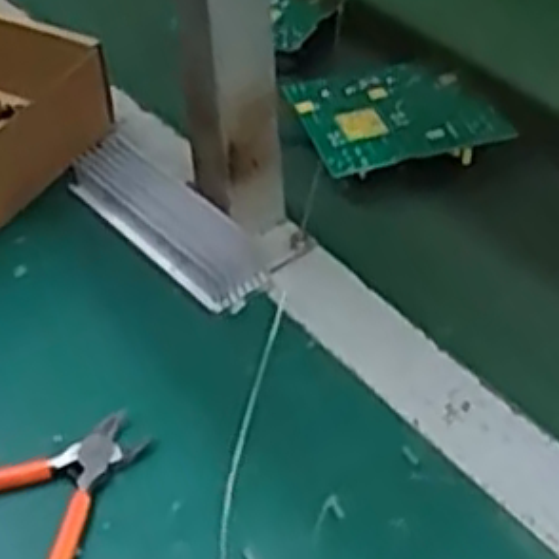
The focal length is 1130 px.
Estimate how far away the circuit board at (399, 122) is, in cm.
78.9
